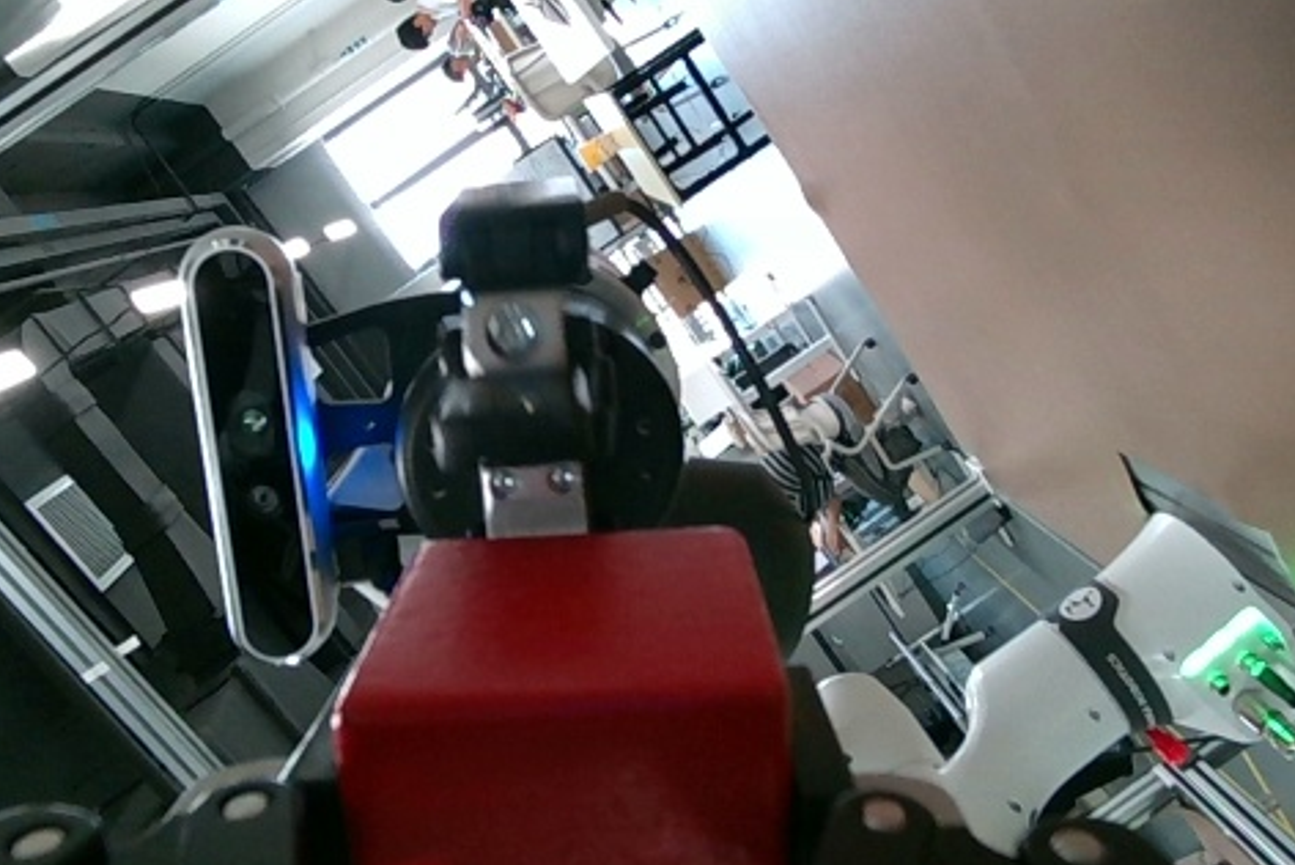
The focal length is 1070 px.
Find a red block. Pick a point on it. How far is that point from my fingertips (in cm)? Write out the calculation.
Where the fingertips would meet: pixel (595, 715), depth: about 16.4 cm
Red block: pixel (563, 756), depth: about 11.9 cm
Ahead = object depth - fingertip depth = 11.9 - 16.4 = -4.5 cm
Right of the fingertips: about -0.1 cm
Down from the fingertips: about -1.2 cm
Straight-line distance = sqrt(ahead^2 + right^2 + down^2) = sqrt((-4.5)^2 + (-0.1)^2 + (-1.2)^2) = 4.7 cm
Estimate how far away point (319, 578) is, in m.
0.284
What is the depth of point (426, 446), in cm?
21.7
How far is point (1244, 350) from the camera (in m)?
0.632
